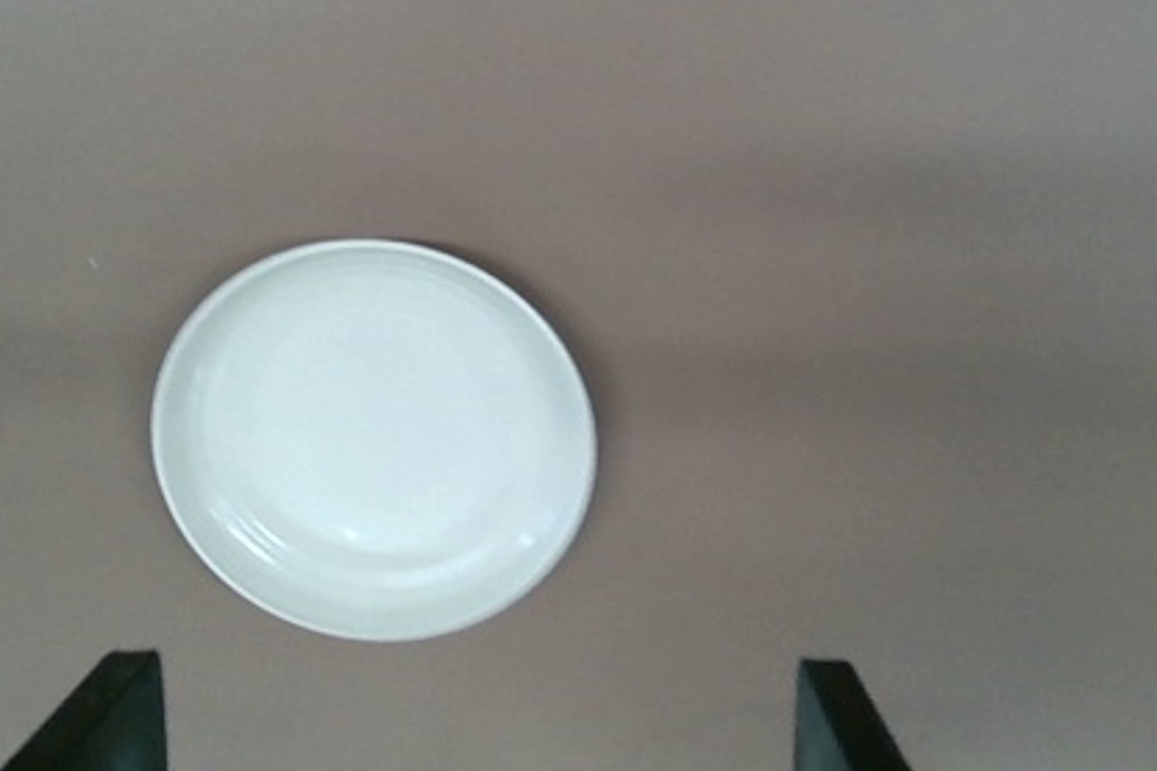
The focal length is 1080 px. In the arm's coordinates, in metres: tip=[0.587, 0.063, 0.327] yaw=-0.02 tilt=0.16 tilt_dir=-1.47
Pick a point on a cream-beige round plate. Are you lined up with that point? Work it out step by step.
Cream-beige round plate: pixel (374, 438)
Going straight down, the gripper lands at: (513, 223)
Error right in the picture ≈ -0.068 m
Error up in the picture ≈ -0.102 m
Picture right, in the arm's axes = (cos(yaw), sin(yaw)) = (cos(-0.02), sin(-0.02)) = (1.000, -0.020)
Picture up, in the arm's axes = (-sin(yaw), cos(yaw)) = (0.020, 1.000)
Move = error right × picture right + error up × picture up = -0.068 × (1.000, -0.020) + (-0.102) × (0.020, 1.000) = (-0.070, -0.101) m
New position = tip + move = (0.587, 0.063) + (-0.070, -0.101) = (0.517, -0.038) m
Distance to move = √((-0.070)² + (-0.101)²) = 0.123 m
Lined up (within 0.02 m)? 0.123 ≥ 0.02, so no
